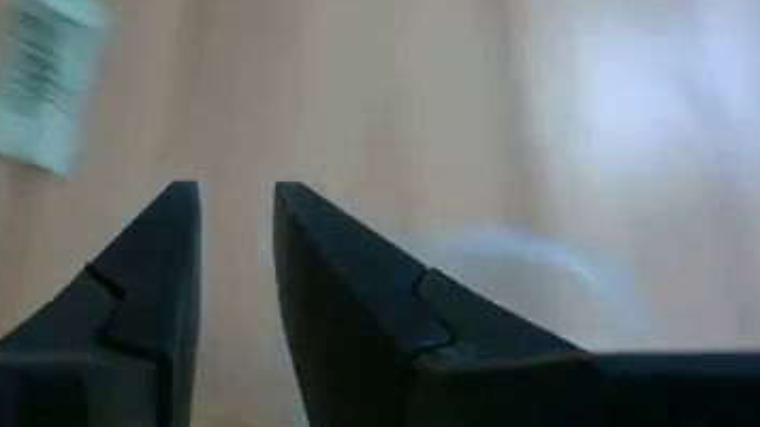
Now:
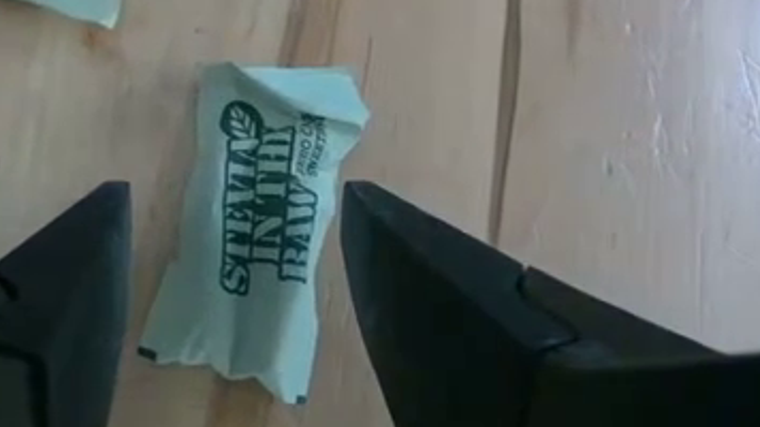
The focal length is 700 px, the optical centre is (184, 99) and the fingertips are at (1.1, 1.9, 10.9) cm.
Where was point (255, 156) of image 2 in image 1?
[35, 40]
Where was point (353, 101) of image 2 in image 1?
[96, 15]
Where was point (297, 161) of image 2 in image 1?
[55, 42]
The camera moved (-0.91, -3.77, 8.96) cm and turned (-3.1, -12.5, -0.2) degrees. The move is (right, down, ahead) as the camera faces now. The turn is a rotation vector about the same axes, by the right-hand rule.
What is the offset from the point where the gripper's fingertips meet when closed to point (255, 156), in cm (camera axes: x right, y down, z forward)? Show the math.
In image 1: (35, 40)
Lens distortion: small
Corrected for the turn = (35, 40) rotated by (3.1, 12.5, 0.2) degrees = (190, 3)
Shift in y = 3 − 156 = -153 px
Pixels from centre = 3 − 99 = -96 px
Depth = (focal length × move down − pixels from centre × move ahead) / shift = (700 × (-3.77) − (-96) × 8.96) / (-153) = (-2639 − (-860.16)) / (-153) = -1778.84 / (-153) = 11.6 cm
Right of the camera = (x − centre x) × depth / focal length = (255 − 184) × 11.6 / 700 = 1.2 cm
Down from the camera = (y − centre y) × depth / focal length = (156 − 99) × 11.6 / 700 = 0.9 cm
From the fingertips = (right, down, depth) − fingertips = (1.2, 0.9, 11.6) − (1.1, 1.9, 10.9) = (0.1, -1.0, 0.7) cm
Between the fingers? maybe
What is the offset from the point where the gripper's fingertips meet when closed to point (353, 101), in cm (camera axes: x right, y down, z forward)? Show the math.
In image 1: (96, 15)
Lens distortion: small
Corrected for the turn = (96, 15) rotated by (3.1, 12.5, 0.2) degrees = (250, -24)
Shift in y = -24 − 101 = -125 px
Pixels from centre = -24 − 99 = -123 px
Depth = (focal length × move down − pixels from centre × move ahead) / shift = (700 × (-3.77) − (-123) × 8.96) / (-125) = (-2639 − (-1102.08)) / (-125) = -1536.92 / (-125) = 12.3 cm
Right of the camera = (x − centre x) × depth / focal length = (353 − 184) × 12.3 / 700 = 3.0 cm
Down from the camera = (y − centre y) × depth / focal length = (101 − 99) × 12.3 / 700 = 0.0 cm
From the fingertips = (right, down, depth) − fingertips = (3.0, 0.0, 12.3) − (1.1, 1.9, 10.9) = (1.9, -1.9, 1.4) cm
Between the fingers? no
